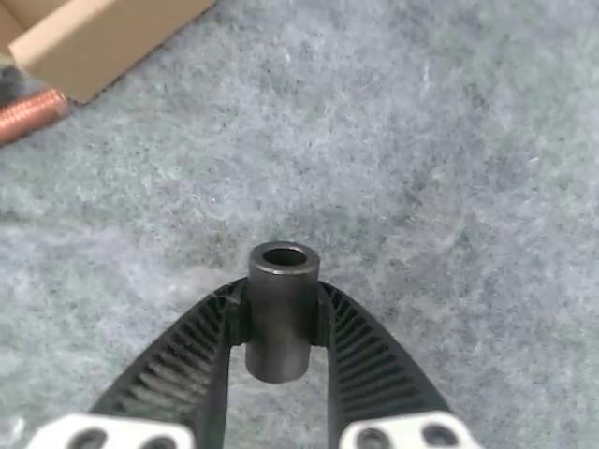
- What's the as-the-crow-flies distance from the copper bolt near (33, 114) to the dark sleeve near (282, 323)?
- 99 millimeters.
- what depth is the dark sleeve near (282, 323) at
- 114 millimeters.
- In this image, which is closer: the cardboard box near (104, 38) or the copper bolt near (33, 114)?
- The cardboard box.
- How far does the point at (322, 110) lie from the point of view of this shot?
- 144 millimeters.
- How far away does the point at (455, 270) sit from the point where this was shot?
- 149 millimeters.
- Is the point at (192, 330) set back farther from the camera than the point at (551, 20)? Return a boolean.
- False
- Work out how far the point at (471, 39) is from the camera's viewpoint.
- 149 millimeters.
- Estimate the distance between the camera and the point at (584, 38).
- 154 millimeters.
